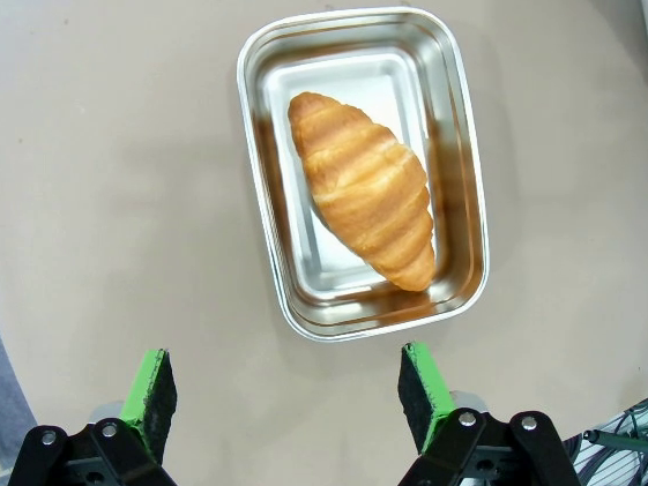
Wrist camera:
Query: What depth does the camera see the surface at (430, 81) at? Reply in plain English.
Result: The camera depth at the surface at (430, 81) is 268mm.
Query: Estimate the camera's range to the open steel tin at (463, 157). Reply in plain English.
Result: The camera is separated from the open steel tin at (463, 157) by 255mm.
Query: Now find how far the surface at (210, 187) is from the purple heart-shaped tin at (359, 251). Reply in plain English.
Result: I can't spot any purple heart-shaped tin.
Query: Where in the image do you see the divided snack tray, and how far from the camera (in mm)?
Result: I don't see any divided snack tray in this image.
